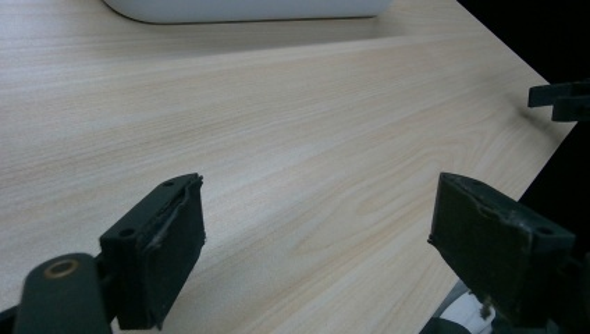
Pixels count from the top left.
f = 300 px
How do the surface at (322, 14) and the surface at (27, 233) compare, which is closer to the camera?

surface at (27, 233)

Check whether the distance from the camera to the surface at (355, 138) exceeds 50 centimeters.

No

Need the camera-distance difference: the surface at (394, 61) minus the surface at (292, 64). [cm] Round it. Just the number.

8

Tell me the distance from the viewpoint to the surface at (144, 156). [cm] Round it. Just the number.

15

